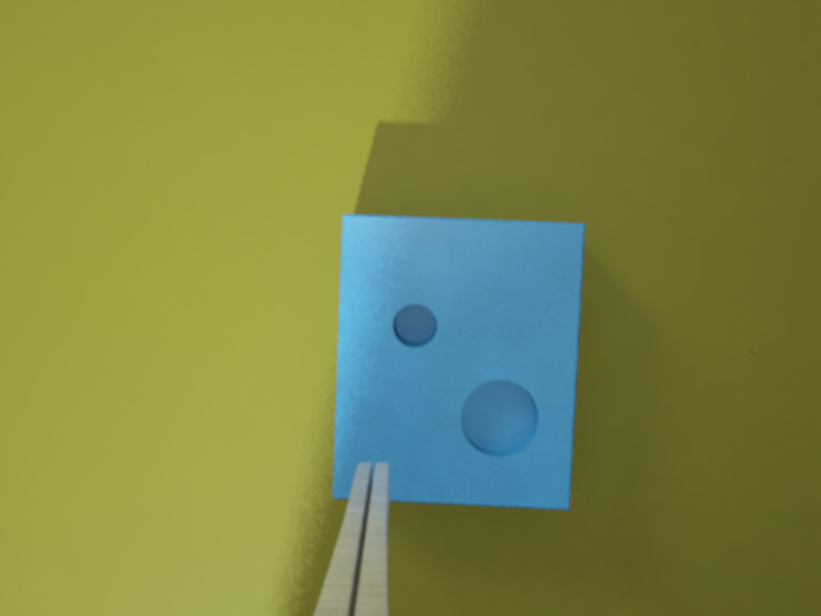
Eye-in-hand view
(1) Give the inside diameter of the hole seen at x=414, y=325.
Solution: Approx. 1.1 cm
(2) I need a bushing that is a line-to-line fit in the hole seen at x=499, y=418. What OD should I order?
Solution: Approx. 2.0 cm
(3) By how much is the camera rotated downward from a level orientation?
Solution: Approx. 87 degrees
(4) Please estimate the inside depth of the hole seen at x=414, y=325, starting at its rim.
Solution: Approx. 1.4 cm
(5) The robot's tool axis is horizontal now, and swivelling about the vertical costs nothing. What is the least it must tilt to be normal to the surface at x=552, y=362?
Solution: Approx. 90 degrees
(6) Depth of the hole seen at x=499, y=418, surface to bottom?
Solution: Approx. 0.5 cm
